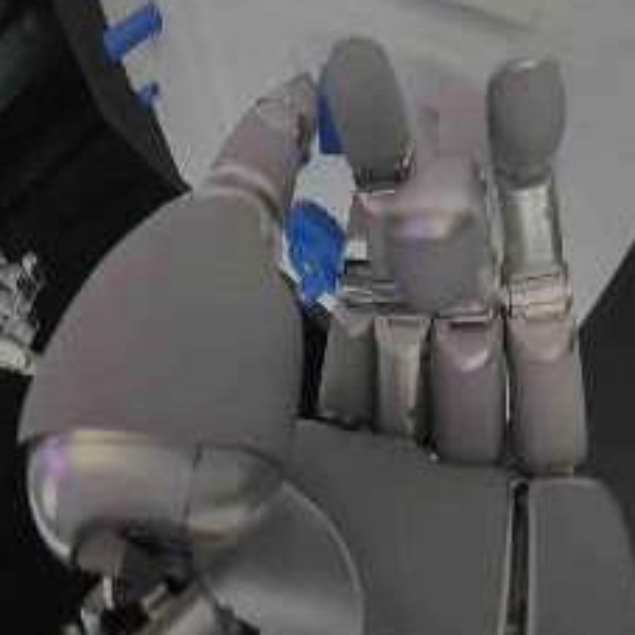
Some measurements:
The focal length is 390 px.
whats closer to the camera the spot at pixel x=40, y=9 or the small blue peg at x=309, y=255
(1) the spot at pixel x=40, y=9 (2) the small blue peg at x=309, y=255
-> 2
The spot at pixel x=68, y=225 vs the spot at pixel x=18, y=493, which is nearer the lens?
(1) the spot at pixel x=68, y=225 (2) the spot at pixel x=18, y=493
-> 2
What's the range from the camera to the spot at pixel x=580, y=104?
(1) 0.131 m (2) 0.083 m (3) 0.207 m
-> 2
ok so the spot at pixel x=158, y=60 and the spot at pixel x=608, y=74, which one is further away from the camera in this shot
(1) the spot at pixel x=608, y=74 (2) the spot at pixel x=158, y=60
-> 2
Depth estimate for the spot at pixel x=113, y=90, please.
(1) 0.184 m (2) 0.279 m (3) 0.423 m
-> 3
